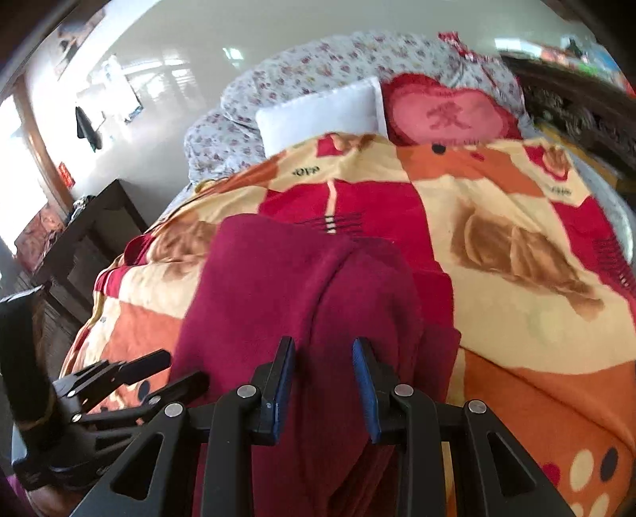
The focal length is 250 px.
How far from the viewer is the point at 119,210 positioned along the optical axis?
4.487 ft

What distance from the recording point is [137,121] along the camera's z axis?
92.6 cm

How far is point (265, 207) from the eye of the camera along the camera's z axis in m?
0.40

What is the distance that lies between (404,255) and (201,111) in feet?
4.23

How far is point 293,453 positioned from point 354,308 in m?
0.08

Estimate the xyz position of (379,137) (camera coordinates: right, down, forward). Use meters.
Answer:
(0.126, -0.305, 0.446)

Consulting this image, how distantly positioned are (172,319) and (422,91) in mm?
845

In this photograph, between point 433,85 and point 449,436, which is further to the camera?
point 433,85

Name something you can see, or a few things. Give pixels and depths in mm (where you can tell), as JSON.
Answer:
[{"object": "garment", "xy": [278, 286], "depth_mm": 151}, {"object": "dark cabinet", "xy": [92, 239]}]

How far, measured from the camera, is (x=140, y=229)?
154.4cm

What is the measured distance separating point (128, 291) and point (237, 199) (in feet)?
0.86

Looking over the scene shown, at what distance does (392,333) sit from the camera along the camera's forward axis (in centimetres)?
11.8

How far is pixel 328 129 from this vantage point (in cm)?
58.4

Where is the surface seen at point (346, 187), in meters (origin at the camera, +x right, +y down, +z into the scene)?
(0.041, -0.141, 0.350)

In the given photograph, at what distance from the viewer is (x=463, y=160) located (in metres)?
0.33

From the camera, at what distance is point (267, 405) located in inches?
2.79

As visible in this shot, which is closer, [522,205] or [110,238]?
[522,205]
